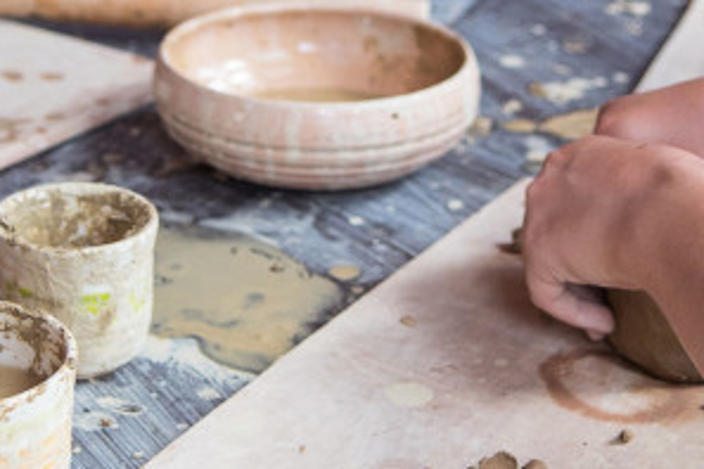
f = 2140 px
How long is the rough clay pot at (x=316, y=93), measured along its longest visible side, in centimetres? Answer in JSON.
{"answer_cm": 17.2}
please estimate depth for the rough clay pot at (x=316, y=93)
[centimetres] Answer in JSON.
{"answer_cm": 119.5}
